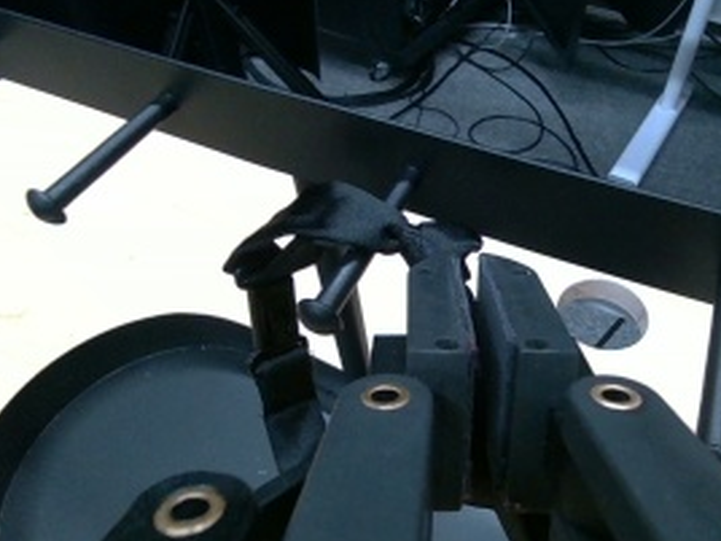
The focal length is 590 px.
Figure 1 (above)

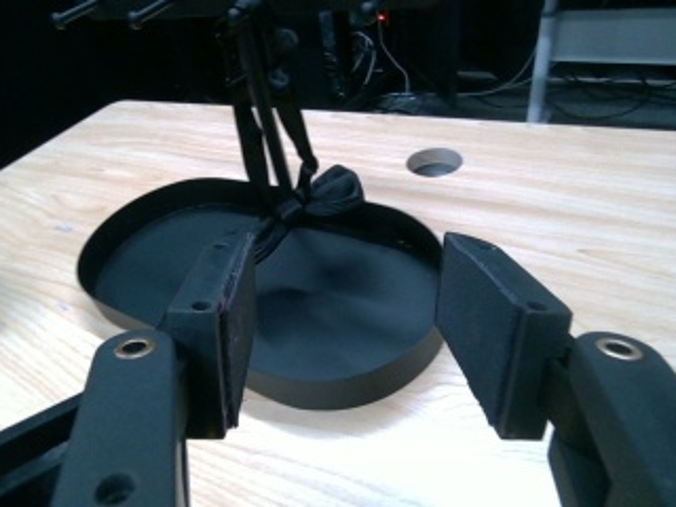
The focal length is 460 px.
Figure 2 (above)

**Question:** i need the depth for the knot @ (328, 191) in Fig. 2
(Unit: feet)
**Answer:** 1.0

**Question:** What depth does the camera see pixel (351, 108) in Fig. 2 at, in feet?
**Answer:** 5.9

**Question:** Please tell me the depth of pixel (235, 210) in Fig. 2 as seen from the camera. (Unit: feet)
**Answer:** 1.4

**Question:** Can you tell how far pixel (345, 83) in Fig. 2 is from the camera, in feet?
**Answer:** 6.1

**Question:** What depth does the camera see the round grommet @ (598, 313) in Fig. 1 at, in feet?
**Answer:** 1.1

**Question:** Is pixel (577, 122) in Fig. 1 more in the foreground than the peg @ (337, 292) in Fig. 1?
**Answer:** No.

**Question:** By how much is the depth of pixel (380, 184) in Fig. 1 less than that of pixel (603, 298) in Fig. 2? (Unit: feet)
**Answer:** 0.5

